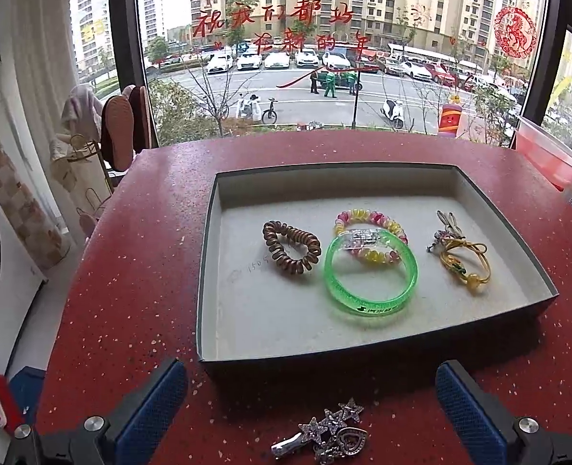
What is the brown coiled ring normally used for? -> Tying up hair
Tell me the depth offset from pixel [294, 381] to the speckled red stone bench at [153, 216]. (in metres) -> The speckled red stone bench at [153, 216] is farther by 0.14 metres.
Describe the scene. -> A shallow, light-lined tray holding bracelets and hair ties sits on a speckled red surface, with a sparkly silver hair clip in front of it. Two dark gripper fingers show at the bottom edge. Through the window behind, there are parked cars, two people and tall buildings.
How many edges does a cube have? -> A cube has 12 edges.
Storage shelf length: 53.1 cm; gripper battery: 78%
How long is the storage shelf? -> 53.1 cm
